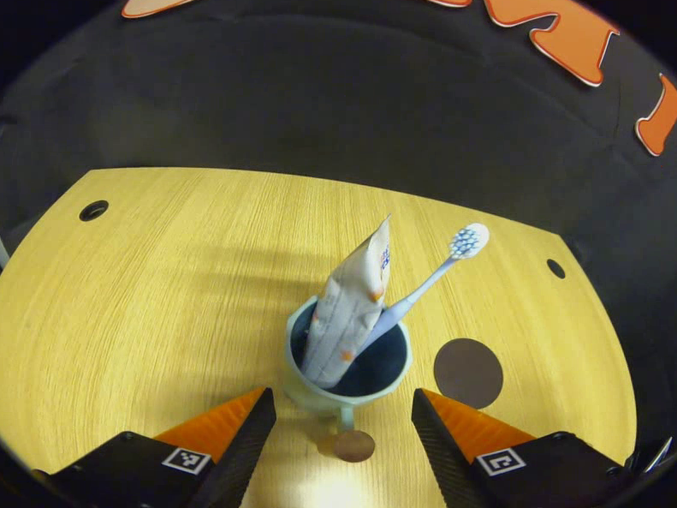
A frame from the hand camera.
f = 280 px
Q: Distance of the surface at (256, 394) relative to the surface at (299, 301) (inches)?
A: Approximately 7 in.
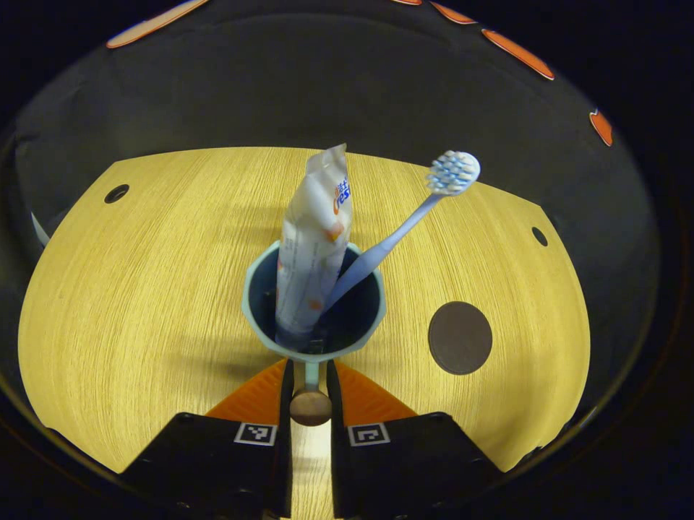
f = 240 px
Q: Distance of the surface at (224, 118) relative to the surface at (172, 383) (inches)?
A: Approximately 18 in.
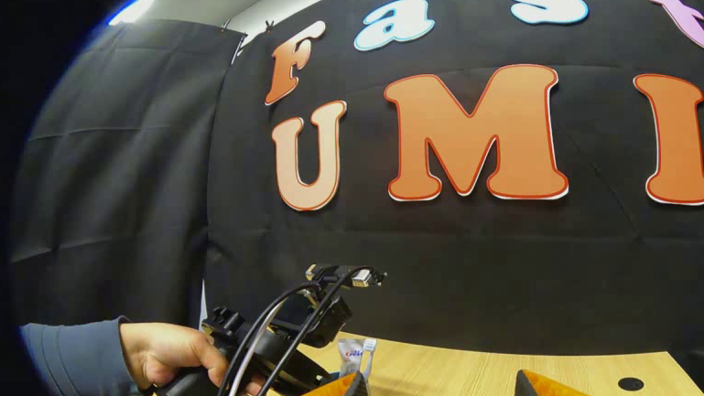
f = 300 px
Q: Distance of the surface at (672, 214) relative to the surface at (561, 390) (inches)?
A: Approximately 19 in.
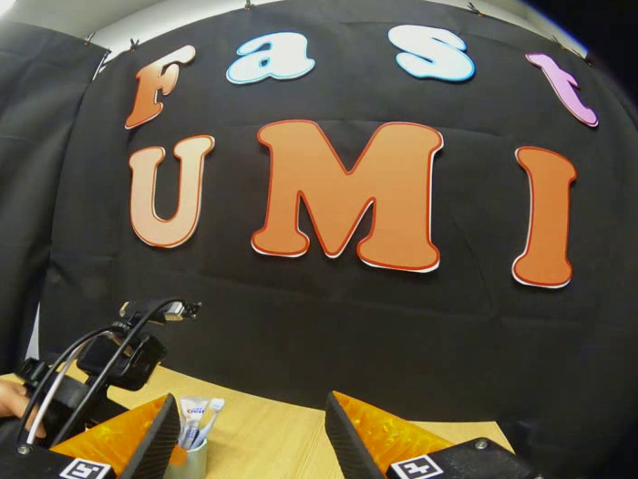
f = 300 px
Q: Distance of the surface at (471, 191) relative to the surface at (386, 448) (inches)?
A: Approximately 19 in.
